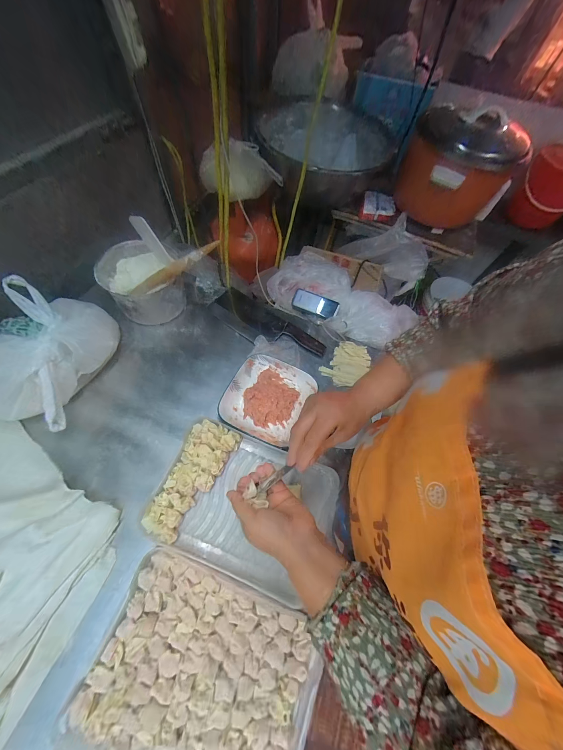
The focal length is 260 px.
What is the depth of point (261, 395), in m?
0.540
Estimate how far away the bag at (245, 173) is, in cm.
80.7
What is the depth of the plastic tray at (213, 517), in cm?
46.7
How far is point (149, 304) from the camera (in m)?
0.547
